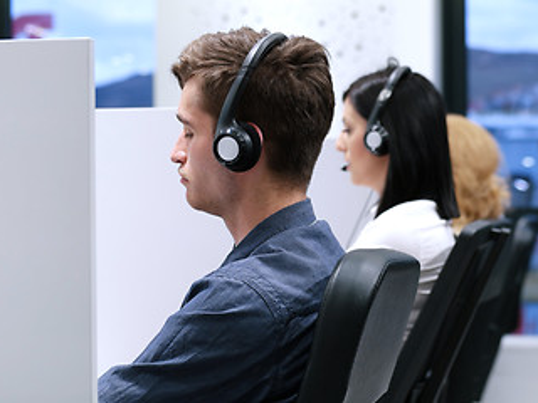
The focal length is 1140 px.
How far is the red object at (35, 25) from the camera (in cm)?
606.2
